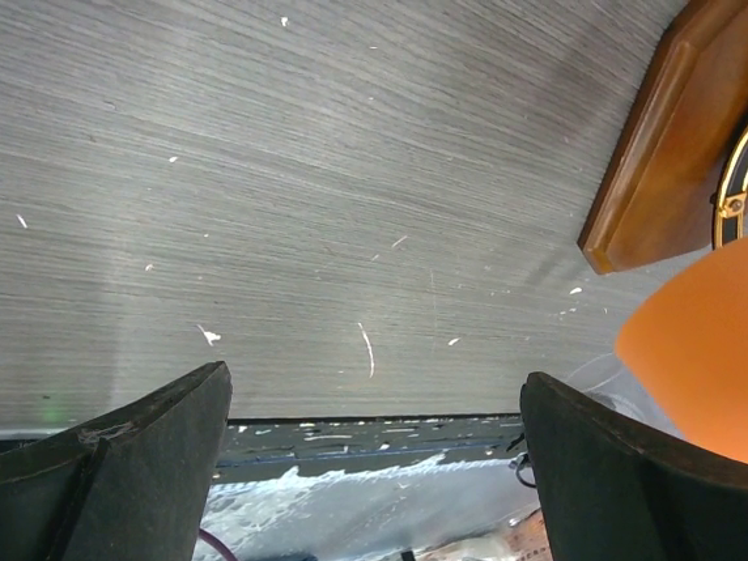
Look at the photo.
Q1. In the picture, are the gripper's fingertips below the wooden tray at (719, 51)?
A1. yes

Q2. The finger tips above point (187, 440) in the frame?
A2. yes

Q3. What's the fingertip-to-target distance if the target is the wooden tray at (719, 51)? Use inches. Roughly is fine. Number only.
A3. 9

